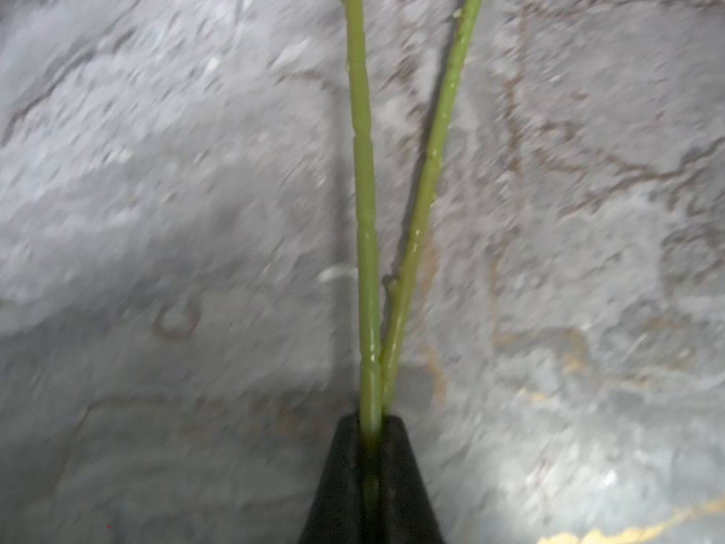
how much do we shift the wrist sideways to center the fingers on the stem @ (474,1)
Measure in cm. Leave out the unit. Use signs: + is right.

3.4

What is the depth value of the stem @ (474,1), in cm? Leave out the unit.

11.6

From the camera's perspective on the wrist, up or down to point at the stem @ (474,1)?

up

